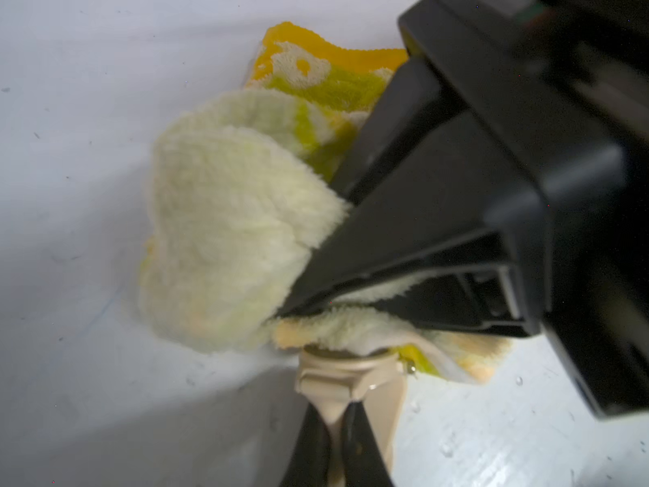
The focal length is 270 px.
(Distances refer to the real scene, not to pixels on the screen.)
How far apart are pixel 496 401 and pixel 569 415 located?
0.109ft

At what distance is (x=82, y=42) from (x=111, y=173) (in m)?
0.09

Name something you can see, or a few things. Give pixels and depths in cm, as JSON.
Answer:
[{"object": "beige watch", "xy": [347, 372], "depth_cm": 7.6}]

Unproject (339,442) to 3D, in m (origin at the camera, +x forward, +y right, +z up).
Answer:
(0.073, 0.004, -0.050)

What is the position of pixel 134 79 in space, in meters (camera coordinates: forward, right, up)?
(0.145, -0.100, 0.081)

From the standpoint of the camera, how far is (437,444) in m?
0.10

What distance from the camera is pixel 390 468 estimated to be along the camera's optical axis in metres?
0.09

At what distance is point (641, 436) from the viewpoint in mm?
114

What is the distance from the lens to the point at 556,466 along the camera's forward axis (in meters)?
0.10

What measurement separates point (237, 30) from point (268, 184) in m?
0.17

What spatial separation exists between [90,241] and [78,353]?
39mm

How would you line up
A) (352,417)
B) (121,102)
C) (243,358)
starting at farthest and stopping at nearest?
(121,102)
(243,358)
(352,417)

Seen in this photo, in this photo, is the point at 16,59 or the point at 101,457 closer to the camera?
the point at 101,457

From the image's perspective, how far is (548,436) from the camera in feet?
0.35

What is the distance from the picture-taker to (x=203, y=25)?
173 mm

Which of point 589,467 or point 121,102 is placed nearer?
point 589,467

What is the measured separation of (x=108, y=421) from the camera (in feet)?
0.29

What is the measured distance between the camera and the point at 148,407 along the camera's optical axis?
0.09 meters
